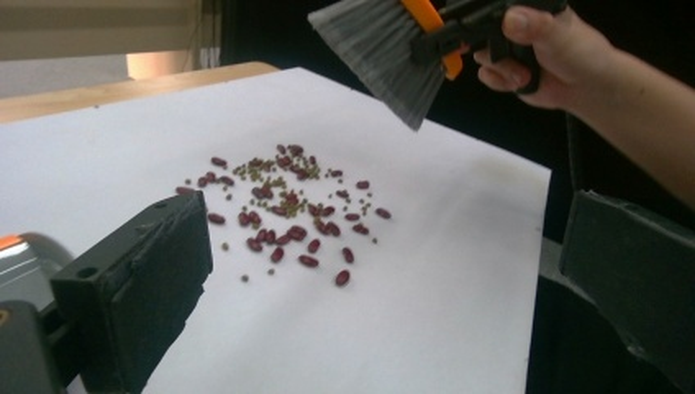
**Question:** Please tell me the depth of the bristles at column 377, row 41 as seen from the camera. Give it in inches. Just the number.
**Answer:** 10.9

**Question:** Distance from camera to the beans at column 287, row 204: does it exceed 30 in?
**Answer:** nope

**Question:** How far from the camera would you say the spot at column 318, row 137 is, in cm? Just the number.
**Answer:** 47.6

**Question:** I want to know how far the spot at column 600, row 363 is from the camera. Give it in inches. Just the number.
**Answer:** 10.3

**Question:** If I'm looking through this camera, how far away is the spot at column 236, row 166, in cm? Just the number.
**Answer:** 37.2

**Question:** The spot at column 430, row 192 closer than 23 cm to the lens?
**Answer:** nope

